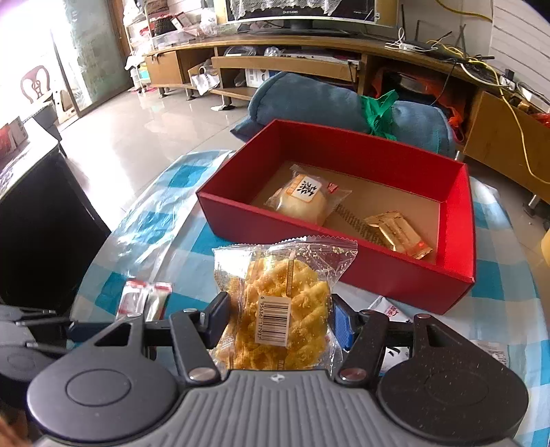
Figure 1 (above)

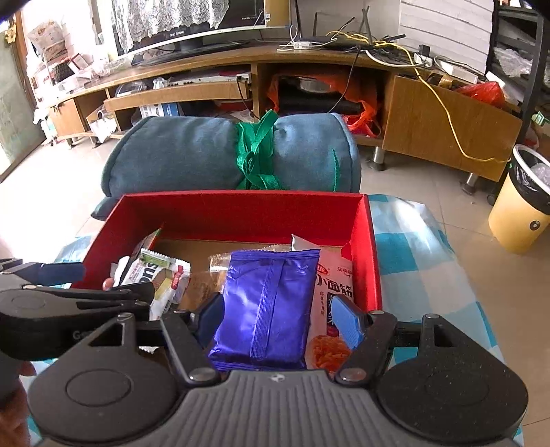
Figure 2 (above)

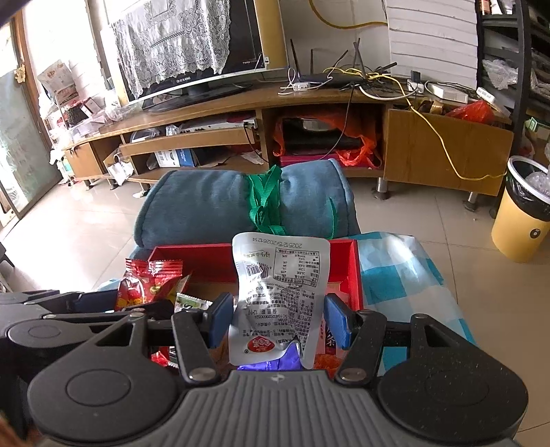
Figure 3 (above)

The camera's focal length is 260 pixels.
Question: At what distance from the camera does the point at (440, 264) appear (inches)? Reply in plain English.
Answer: Roughly 24.9 inches from the viewpoint.

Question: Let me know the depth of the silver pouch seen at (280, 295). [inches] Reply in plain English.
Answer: 5.3 inches or so.

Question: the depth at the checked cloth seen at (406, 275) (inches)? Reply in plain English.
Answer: Its depth is about 12.3 inches.

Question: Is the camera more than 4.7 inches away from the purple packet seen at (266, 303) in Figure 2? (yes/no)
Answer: yes

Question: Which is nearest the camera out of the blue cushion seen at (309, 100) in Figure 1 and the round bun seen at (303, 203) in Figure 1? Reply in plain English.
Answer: the round bun

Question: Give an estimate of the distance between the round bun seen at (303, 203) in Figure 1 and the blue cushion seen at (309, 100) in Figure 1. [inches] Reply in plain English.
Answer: 8.2 inches

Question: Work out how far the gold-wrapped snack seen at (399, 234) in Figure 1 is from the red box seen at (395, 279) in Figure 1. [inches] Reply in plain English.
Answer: approx 3.0 inches

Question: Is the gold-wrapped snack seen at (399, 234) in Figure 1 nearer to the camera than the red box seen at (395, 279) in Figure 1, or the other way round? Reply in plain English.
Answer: The red box is closest.

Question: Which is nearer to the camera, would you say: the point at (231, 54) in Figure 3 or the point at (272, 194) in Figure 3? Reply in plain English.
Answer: I'd say the point at (272, 194) in Figure 3.

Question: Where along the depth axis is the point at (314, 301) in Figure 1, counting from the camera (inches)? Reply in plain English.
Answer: Around 4.8 inches.

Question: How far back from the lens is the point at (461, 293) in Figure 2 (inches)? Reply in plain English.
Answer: The camera is 8.5 inches from the point at (461, 293) in Figure 2.

